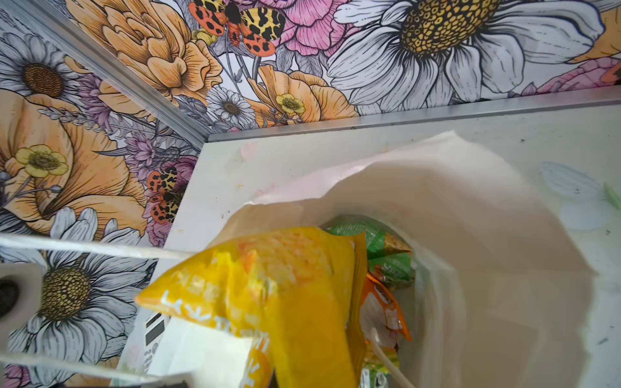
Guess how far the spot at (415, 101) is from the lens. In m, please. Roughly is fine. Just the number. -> 0.38
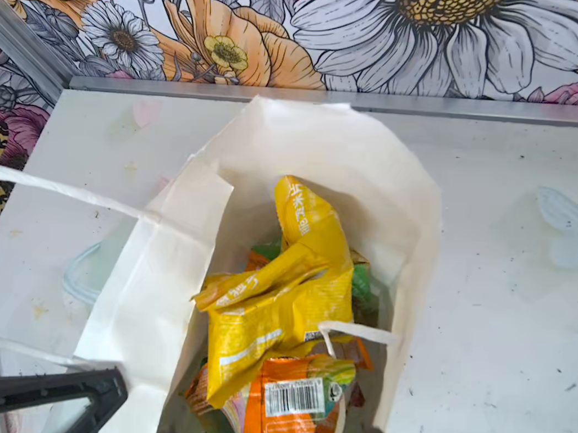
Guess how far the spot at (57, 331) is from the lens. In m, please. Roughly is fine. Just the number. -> 0.45
